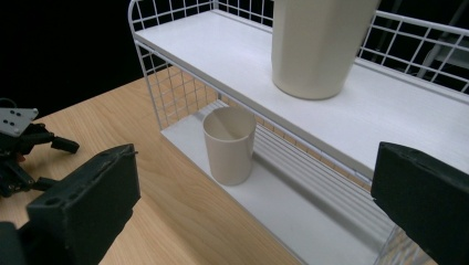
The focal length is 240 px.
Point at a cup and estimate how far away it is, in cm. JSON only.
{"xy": [228, 123], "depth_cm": 35.7}
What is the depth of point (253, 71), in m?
0.254
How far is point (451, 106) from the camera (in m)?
0.212
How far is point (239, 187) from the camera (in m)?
0.367
